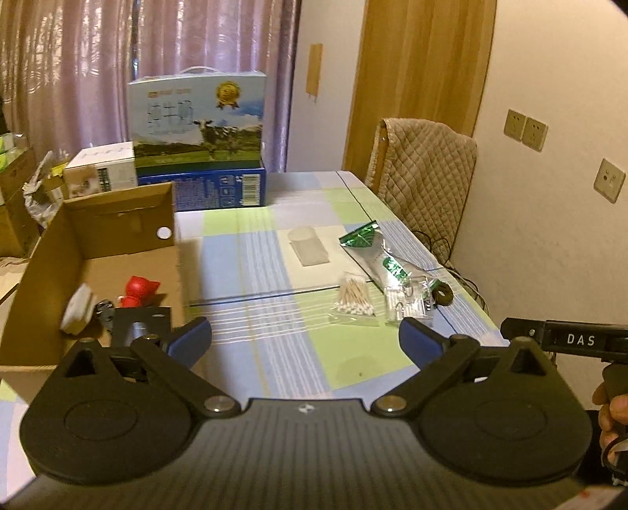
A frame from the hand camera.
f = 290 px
Checking pixel <343, 35> against pixel <499, 318>, the one with less depth is pixel <343, 35>.
The segment joining pixel <499, 318> and pixel <524, 85> has a length of eighty-one centimetres.
The Euclidean distance from pixel <458, 30> to pixel <343, 35> measures thirty-eight centimetres.
